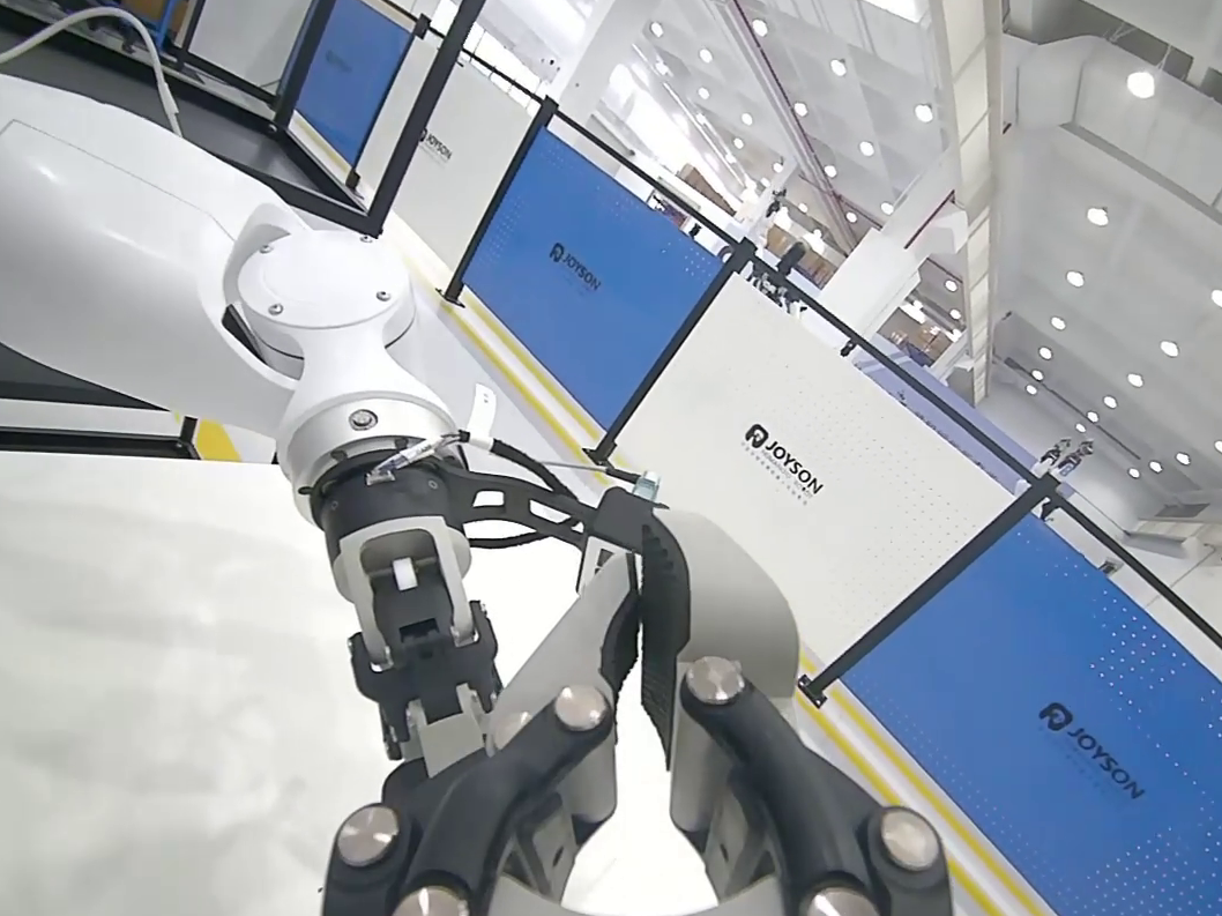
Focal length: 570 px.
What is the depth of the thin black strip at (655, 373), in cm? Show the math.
Physical span ≈ 77.3 cm
Edge pixels: (594, 459), (751, 243)
Span in the image = sqrt((751 - 594)^2 + (459 - 243)^2) = 267 px
Depth = focal length * physical span / span in the image = 570 * 77.3 / 267 = 165.0 cm
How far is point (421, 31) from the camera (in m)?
1.794
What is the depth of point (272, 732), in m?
0.335
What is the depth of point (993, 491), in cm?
137.7
